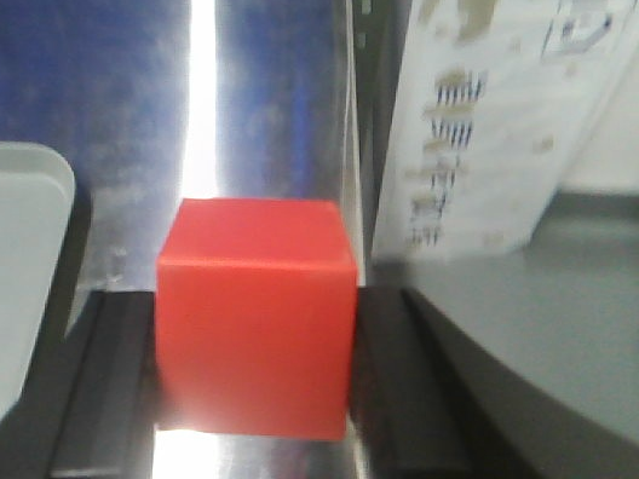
camera-to-red block seen at 255,300 distance	10 cm
the red block seen at 255,300 breadth	3 cm
